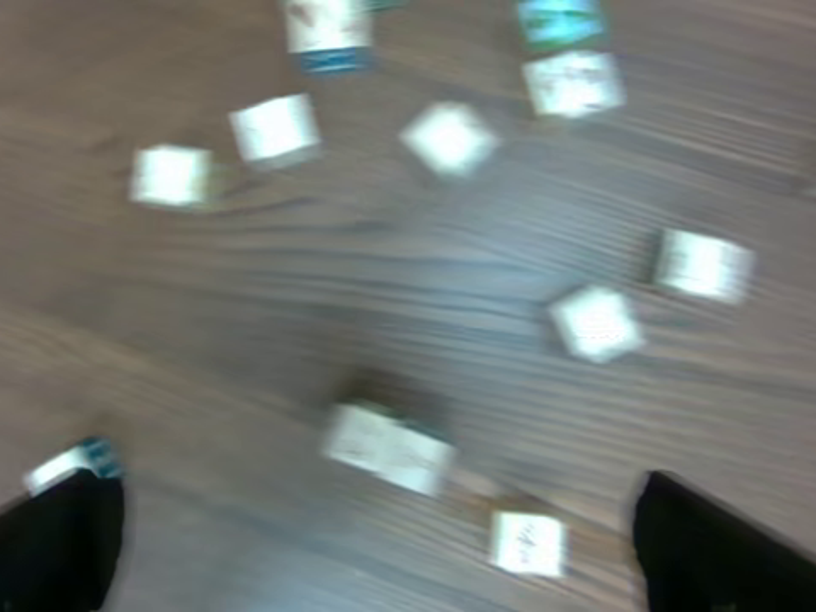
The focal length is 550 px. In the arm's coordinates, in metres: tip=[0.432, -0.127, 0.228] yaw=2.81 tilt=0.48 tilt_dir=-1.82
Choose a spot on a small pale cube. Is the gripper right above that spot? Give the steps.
Small pale cube: pixel (590, 313)
Going straight down, the gripper lands at: (372, 373)
Error right in the image ~ 0.116 m
Error up in the image ~ 0.036 m
Image right, in the arm's axes = (cos(yaw), sin(yaw)) = (cos(2.81), sin(2.81)) = (-0.946, 0.326)
Image up, in the arm's axes = (-sin(yaw), cos(yaw)) = (-0.326, -0.946)
Move = error right * image right + error up * image up = 0.116 * (-0.946, 0.326) + 0.036 * (-0.326, -0.946) = (-0.121, 0.004) m
Goal = tip + move = (0.432, -0.127) + (-0.121, 0.004) = (0.311, -0.123) m
Length of the move = sqrt((-0.121)**2 + 0.004**2) = 0.121 m
Lined up (within 0.02 m)? 0.121 >= 0.02, so no
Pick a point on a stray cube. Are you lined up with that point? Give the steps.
Stray cube: pixel (704, 269)
Going straight down, the gripper lands at: (372, 373)
Error right in the image ~ 0.174 m
Error up in the image ~ 0.060 m
Image right, in the arm's axes = (cos(yaw), sin(yaw)) = (cos(2.81), sin(2.81)) = (-0.946, 0.326)
Image up, in the arm's axes = (-sin(yaw), cos(yaw)) = (-0.326, -0.946)
Move = error right * image right + error up * image up = 0.174 * (-0.946, 0.326) + 0.060 * (-0.326, -0.946) = (-0.184, 0.000) m
Goal = tip + move = (0.432, -0.127) + (-0.184, 0.000) = (0.248, -0.127) m
Length of the move = sqrt((-0.184)**2 + 0.000**2) = 0.184 m
Lined up (within 0.02 m)? 0.184 >= 0.02, so no
